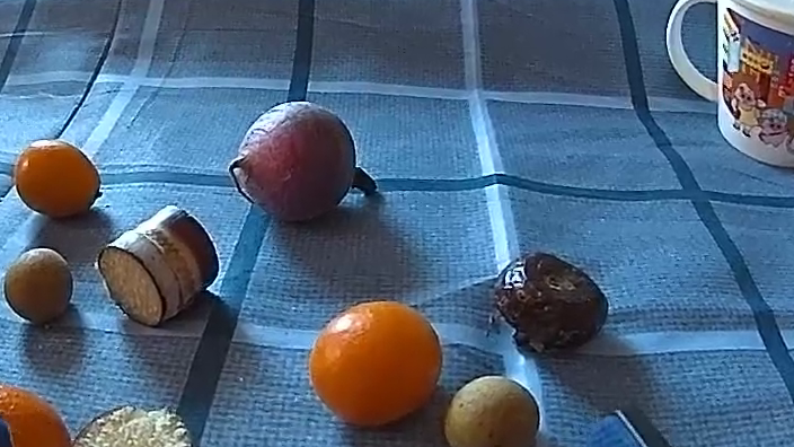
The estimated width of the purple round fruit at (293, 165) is 51 mm.
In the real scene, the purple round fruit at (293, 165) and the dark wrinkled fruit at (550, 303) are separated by 116 mm, point to point.
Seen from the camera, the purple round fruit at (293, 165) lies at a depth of 277 mm.
